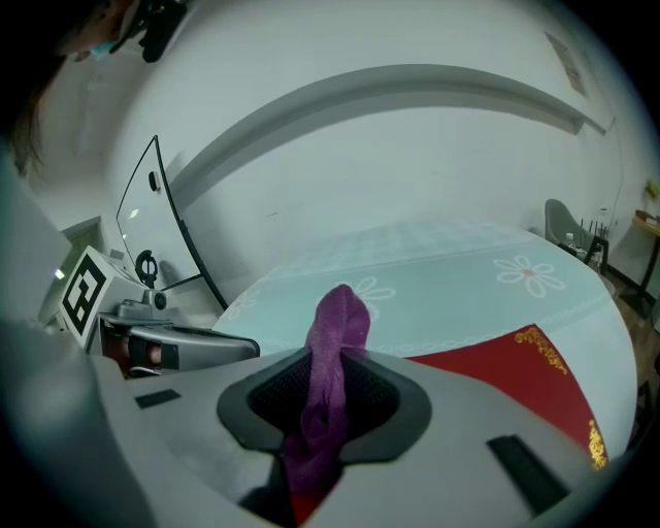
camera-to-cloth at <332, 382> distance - 89 mm.
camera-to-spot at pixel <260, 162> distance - 701 mm.
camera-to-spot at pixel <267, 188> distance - 761 mm.
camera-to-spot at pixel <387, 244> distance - 506 mm.
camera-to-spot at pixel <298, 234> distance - 854 mm.
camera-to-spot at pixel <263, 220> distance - 845 mm.
